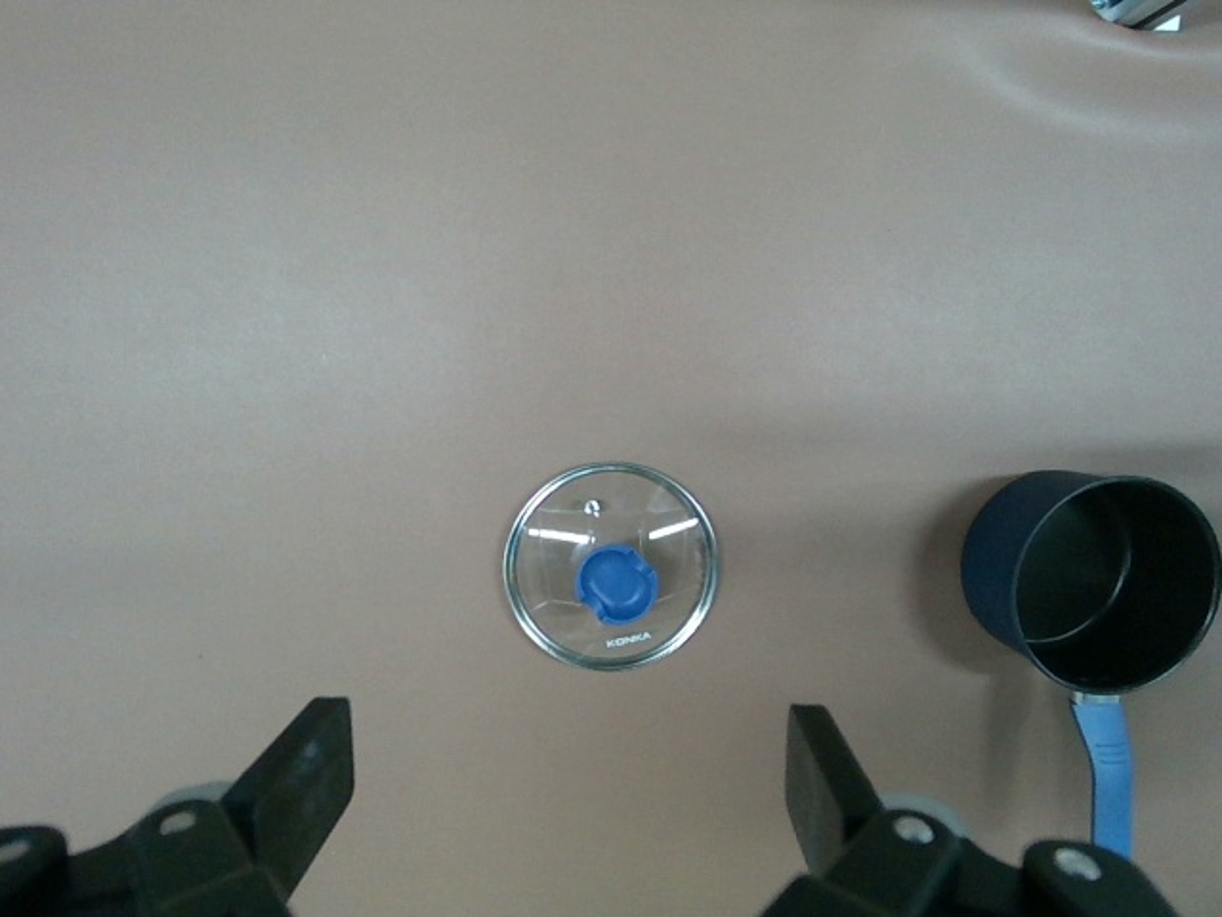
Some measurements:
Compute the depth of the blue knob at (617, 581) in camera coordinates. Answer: The camera is 21.7 inches from the blue knob at (617, 581).
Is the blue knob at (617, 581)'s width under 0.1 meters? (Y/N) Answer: Y.
